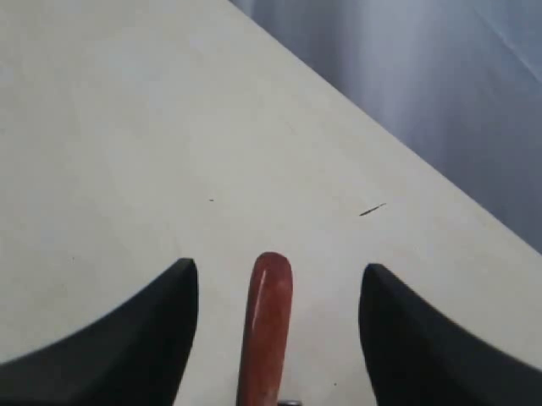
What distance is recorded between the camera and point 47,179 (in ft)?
0.92

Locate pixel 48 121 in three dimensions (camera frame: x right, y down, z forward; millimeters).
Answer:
(-161, -48, 307)

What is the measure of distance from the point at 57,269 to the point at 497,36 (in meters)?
0.55

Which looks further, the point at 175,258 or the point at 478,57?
the point at 478,57

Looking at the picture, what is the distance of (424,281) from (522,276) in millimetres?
71

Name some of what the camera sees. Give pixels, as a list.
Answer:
- spoon handle (270, 320)

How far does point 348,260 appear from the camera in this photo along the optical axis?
0.27 metres

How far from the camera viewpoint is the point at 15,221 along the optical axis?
261mm

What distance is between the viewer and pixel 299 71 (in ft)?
1.22

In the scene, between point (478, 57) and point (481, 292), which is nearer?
point (481, 292)

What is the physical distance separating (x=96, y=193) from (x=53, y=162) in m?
0.04

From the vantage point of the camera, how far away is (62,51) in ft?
1.14

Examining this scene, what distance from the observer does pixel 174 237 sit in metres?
0.27

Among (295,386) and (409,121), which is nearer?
(295,386)

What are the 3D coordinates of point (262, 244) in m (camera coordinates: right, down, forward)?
(-0.005, 0.037, 0.273)

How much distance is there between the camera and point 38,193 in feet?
0.90

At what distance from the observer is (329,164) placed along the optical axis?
316 millimetres

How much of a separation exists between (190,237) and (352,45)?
0.55 metres
